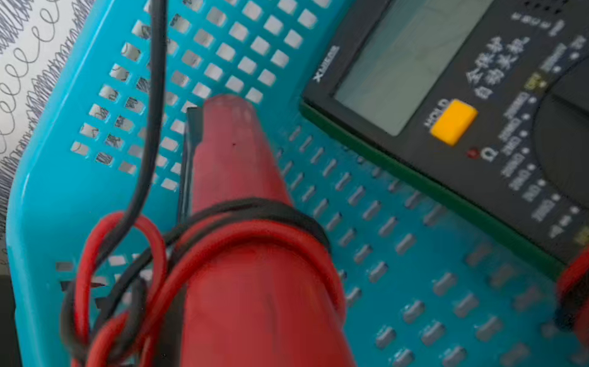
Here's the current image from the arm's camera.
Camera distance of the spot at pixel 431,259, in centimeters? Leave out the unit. 18.4
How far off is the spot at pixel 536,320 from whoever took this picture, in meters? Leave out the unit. 0.166
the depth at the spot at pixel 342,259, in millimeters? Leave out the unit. 200
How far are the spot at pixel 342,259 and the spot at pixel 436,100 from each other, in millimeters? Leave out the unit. 73
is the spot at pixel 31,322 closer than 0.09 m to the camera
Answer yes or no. No
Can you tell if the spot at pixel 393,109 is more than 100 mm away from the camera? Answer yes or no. Yes
